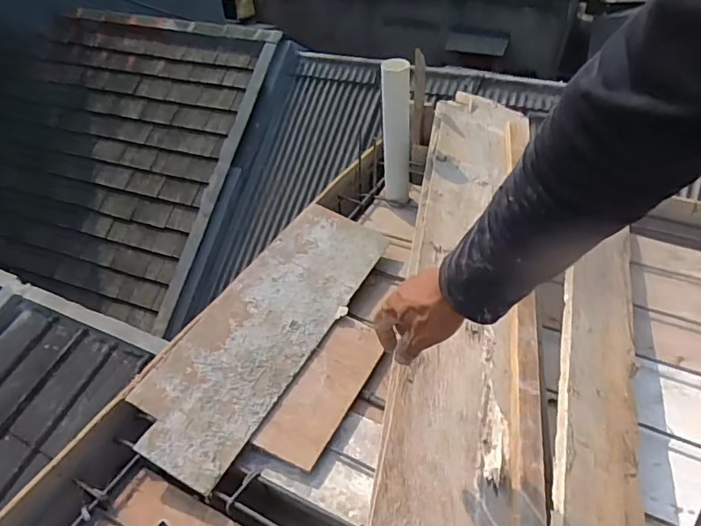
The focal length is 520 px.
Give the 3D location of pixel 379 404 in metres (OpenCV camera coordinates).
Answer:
(0.052, 0.254, 0.940)

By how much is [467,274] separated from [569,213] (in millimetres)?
114

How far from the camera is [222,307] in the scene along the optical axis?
1017mm

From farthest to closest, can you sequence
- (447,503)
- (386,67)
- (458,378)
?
(386,67) → (458,378) → (447,503)

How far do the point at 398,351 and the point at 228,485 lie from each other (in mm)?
433

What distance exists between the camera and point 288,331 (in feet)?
3.301

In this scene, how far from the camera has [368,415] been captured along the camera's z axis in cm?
93.1

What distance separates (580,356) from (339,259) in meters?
0.529

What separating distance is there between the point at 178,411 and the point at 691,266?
109.7 cm

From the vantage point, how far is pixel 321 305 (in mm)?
1059

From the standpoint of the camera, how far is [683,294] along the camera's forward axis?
109.3 cm

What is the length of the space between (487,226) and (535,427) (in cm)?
38.0

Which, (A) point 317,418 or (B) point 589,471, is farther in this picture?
(A) point 317,418

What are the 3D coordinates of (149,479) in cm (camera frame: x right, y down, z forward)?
(-32.5, 35.1, 84.7)

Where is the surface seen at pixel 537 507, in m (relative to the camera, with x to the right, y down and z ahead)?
(0.226, 0.295, 0.631)

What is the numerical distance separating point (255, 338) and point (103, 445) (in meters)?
0.305

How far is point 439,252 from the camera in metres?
0.935

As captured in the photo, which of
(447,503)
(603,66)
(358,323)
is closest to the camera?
(603,66)

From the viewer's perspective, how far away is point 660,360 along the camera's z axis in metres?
1.007

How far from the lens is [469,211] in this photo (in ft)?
3.484

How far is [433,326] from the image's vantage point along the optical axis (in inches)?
20.95

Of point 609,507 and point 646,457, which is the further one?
point 646,457

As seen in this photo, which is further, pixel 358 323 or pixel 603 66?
pixel 358 323
